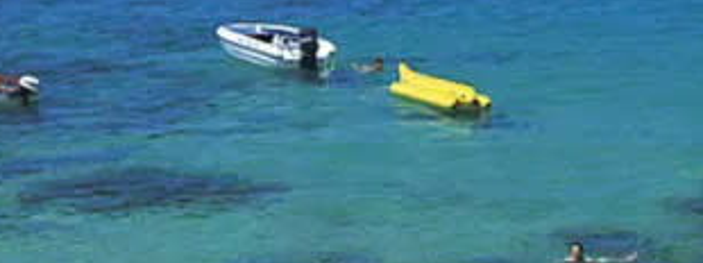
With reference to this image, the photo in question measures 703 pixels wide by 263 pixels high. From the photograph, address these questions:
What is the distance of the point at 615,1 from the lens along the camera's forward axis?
67.5 metres

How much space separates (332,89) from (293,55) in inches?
80.8

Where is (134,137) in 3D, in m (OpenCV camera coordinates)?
(-5.58, 0.14, 36.91)

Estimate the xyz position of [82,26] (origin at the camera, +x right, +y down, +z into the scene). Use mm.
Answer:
(-10886, -4280, 58071)

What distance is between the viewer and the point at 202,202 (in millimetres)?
30180

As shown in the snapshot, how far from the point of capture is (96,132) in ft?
123

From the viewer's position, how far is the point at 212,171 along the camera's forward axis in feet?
109

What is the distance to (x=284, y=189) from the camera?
31450mm

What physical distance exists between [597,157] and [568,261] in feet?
33.4

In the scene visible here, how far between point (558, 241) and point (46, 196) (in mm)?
10897

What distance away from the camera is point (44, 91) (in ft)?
142

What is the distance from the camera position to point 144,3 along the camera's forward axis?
66150 mm

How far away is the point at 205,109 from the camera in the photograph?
4112cm

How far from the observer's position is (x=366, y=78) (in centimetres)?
4666

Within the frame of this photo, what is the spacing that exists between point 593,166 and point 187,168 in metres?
9.48

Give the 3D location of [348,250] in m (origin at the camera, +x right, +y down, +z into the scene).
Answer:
(-0.07, 2.18, 26.38)
